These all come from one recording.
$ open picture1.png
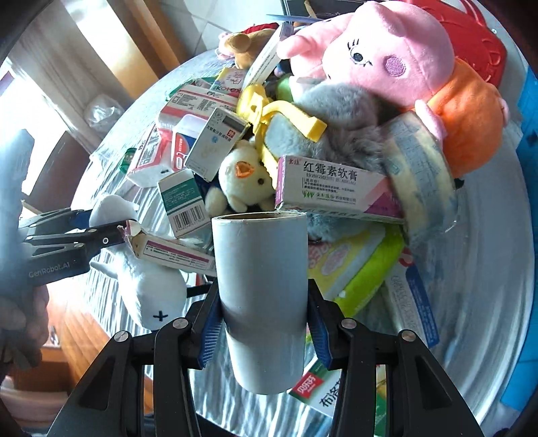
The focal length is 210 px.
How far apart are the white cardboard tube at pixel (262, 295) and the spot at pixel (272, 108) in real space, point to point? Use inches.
6.1 inches
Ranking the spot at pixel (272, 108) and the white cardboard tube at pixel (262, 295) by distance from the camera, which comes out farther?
the spot at pixel (272, 108)
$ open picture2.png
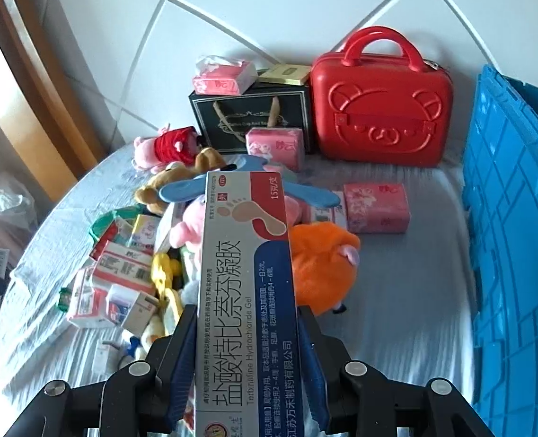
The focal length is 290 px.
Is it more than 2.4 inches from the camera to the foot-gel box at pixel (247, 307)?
yes
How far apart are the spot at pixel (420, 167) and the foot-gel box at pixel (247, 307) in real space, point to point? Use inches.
25.1 inches
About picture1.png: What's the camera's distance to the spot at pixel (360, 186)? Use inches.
4.5 inches
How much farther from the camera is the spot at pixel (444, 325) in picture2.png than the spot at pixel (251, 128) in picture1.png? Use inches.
7.5 inches
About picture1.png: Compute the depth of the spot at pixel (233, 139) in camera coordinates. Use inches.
6.2 inches
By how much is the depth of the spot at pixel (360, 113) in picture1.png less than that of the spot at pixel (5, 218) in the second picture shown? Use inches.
37.9 inches
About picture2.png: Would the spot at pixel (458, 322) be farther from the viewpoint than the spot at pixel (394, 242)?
no
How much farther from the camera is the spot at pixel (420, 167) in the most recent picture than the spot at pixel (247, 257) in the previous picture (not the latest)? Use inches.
20.8 inches
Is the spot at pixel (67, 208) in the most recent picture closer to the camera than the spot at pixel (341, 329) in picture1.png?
no
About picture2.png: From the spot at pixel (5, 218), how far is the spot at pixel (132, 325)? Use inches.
55.9 inches
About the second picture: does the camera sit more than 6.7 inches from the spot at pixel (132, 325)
yes
